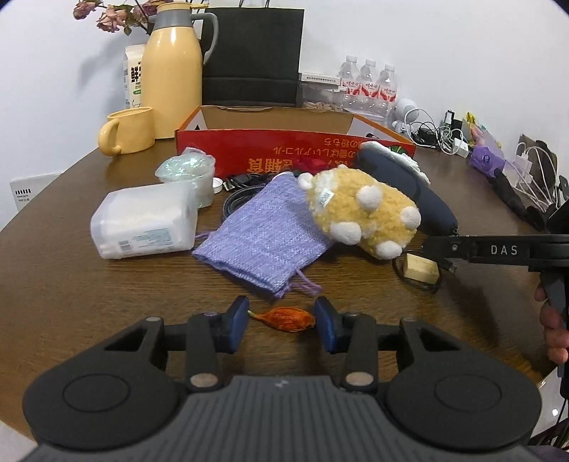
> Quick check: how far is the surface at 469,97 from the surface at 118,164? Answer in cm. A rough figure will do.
111 cm
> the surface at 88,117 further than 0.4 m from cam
yes
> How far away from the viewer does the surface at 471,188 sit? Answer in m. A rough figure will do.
0.44 m
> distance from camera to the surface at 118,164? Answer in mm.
379 mm
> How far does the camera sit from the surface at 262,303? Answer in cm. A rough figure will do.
18 cm
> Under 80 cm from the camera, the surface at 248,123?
yes
